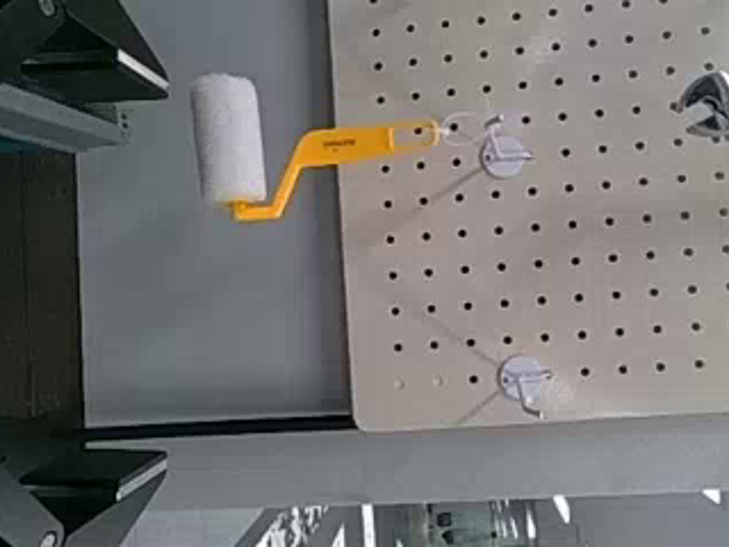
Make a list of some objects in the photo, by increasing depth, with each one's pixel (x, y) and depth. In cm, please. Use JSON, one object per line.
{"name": "yellow paint roller", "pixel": [226, 108], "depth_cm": 30.1}
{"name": "white adhesive hook", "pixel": [522, 379], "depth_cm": 38.2}
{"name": "white adhesive hook", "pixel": [502, 156], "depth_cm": 39.0}

